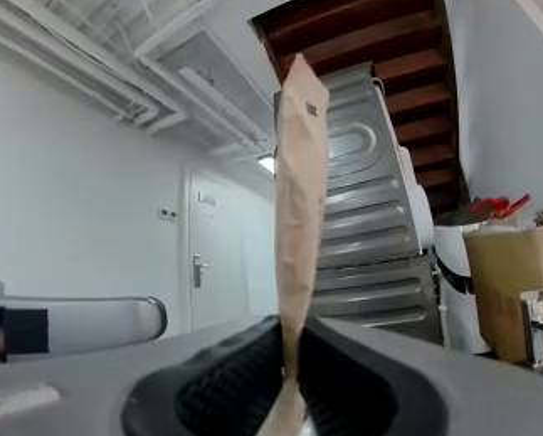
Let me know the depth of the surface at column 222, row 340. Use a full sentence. Along the camera's viewing axis, the surface at column 222, row 340 is 86 mm out.
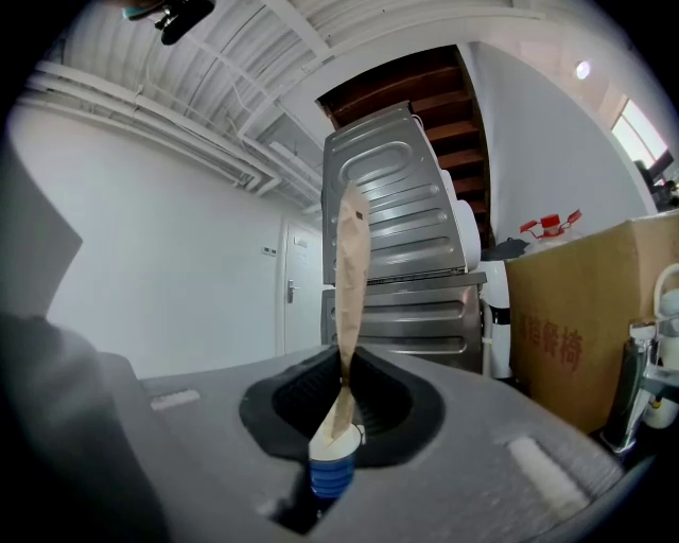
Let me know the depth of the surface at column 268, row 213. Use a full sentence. Along the camera's viewing axis, the surface at column 268, row 213 is 2080 mm out.
